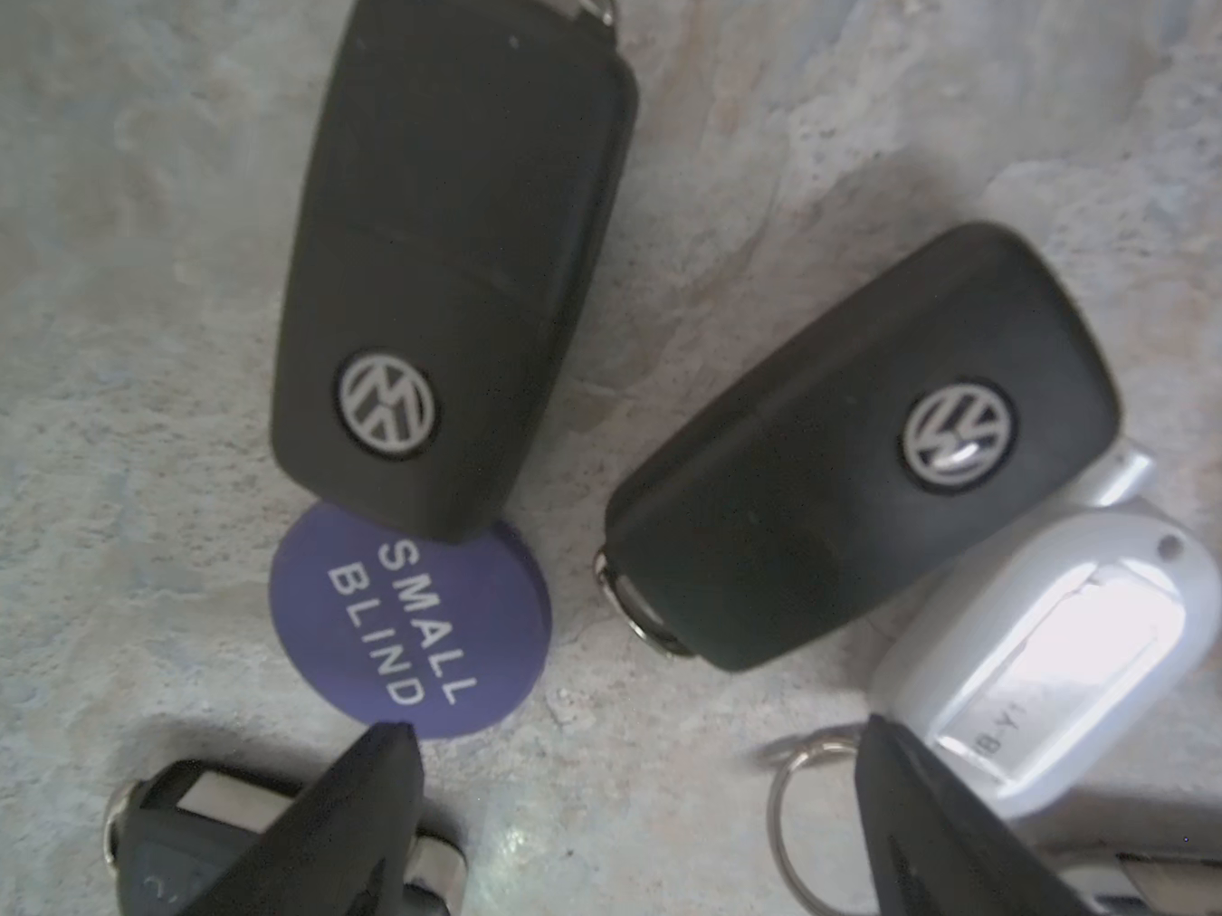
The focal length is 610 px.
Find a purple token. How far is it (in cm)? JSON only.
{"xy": [414, 625], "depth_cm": 9.8}
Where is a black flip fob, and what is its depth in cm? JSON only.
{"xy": [932, 406], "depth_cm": 7.0}
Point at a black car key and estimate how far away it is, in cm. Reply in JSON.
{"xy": [480, 93], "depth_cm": 6.3}
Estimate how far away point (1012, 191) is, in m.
0.076
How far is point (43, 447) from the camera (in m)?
0.097
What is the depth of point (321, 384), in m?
0.075
